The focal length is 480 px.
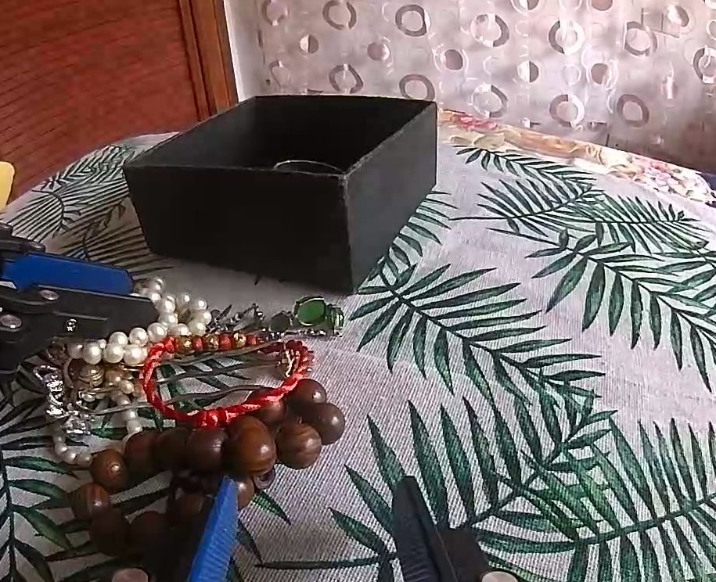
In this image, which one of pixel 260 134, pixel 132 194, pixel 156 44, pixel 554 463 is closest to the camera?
pixel 554 463

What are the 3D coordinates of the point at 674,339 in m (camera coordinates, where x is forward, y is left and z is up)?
(0.182, -0.143, -0.015)

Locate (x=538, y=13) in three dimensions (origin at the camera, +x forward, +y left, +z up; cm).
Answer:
(161.6, -73.7, 114.4)

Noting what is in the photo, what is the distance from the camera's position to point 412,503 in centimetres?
9.8

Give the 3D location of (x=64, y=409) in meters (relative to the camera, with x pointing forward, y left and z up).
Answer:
(0.149, 0.107, -0.040)

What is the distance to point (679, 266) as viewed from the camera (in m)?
0.228

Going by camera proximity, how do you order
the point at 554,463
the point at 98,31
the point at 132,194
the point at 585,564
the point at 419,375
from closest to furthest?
1. the point at 585,564
2. the point at 554,463
3. the point at 419,375
4. the point at 132,194
5. the point at 98,31

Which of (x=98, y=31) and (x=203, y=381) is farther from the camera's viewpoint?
(x=98, y=31)

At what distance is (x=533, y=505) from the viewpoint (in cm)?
12.7

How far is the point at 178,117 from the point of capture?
1.246 metres

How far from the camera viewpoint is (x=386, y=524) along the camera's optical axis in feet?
0.411

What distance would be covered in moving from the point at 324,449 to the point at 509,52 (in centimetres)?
204.0

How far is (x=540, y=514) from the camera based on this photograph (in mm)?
124

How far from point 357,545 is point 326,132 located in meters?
0.248

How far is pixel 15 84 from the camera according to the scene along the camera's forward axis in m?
0.735

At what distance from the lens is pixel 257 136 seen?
0.316 m

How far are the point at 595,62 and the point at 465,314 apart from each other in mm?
1968

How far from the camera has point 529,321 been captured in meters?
0.195

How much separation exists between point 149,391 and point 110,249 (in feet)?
0.478

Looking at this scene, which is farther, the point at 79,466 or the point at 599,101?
the point at 599,101

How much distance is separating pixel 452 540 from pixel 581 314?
14.4 cm

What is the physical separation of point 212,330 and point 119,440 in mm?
63
